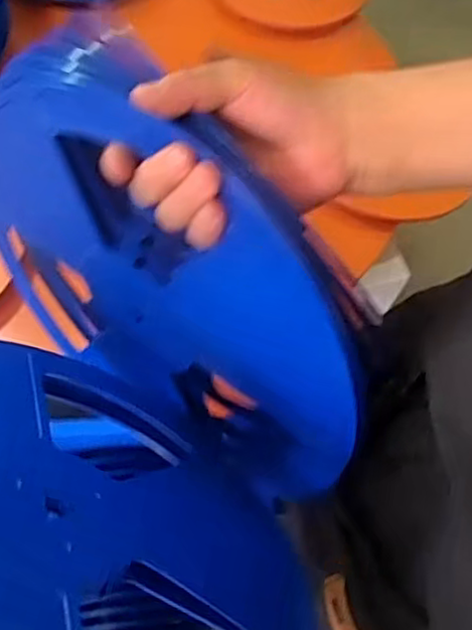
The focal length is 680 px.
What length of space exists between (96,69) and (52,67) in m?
0.029

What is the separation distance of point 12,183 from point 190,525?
0.254 metres

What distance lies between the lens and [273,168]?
358mm

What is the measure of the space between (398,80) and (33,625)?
321 mm

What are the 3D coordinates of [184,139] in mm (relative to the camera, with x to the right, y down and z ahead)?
(-26, -84, 326)

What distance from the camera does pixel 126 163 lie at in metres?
0.343

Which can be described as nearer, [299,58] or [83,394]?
[83,394]

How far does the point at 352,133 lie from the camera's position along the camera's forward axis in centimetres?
35.5

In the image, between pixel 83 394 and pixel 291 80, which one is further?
pixel 83 394

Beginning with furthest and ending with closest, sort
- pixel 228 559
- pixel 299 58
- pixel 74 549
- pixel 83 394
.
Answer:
pixel 299 58 > pixel 83 394 > pixel 228 559 > pixel 74 549

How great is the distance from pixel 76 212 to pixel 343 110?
17.2cm

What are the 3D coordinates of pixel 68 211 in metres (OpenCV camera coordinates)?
(-0.107, -0.065, 0.424)

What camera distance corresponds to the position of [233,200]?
0.330 meters

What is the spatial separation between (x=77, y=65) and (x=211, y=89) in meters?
0.082

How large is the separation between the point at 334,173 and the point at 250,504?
0.721ft

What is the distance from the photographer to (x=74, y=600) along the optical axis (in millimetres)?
320

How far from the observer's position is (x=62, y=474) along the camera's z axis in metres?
0.389

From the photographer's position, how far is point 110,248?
0.426m

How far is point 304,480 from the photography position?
0.446m

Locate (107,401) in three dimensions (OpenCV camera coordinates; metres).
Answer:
(-0.096, 0.064, 0.495)

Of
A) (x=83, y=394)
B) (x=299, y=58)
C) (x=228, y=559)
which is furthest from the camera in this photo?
(x=299, y=58)

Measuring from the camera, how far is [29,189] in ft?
1.441
